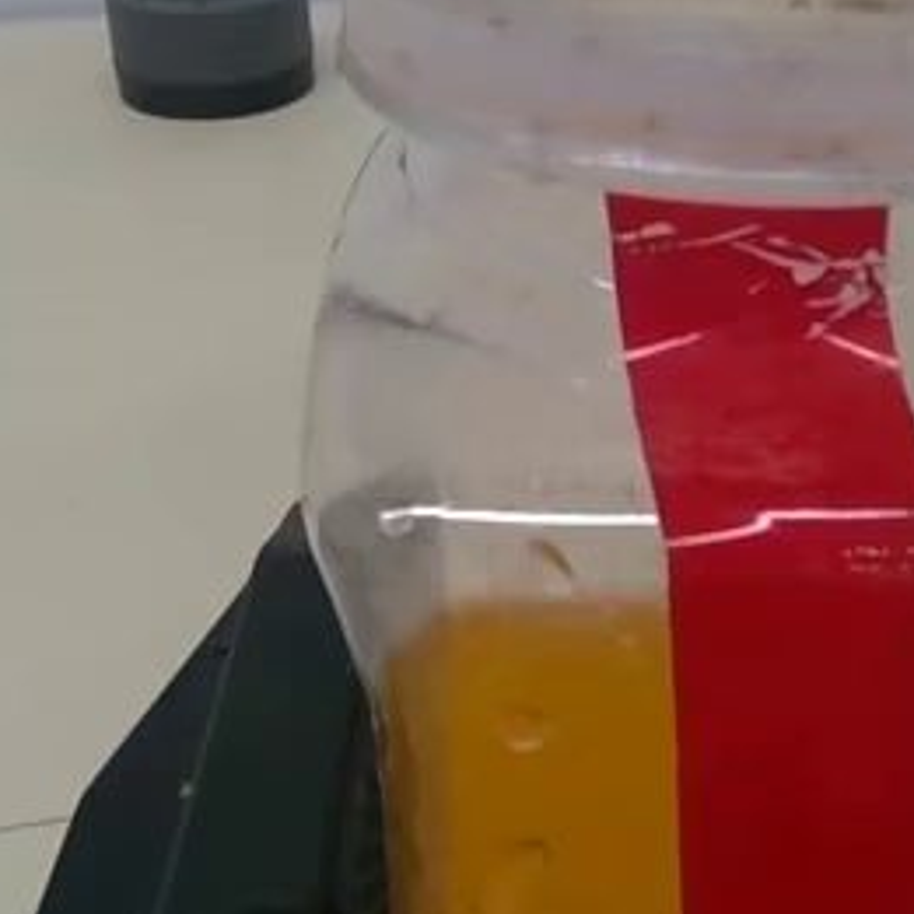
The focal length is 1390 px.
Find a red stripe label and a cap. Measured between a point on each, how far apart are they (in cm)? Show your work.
Red stripe label: pixel (796, 485), depth ~ 6.0 cm
Cap: pixel (204, 26), depth ~ 41.1 cm
Difference in the image plane ~ 15.9 cm
Depth difference = 41.1 - 6.0 = 35.1 cm
Straight-line distance = sqrt(difference in the image plane**2 + depth difference**2) = sqrt(15.9**2 + 35.1**2) = 38.5 cm
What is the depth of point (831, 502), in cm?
5.9
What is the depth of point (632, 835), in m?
0.061
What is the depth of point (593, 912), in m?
0.063
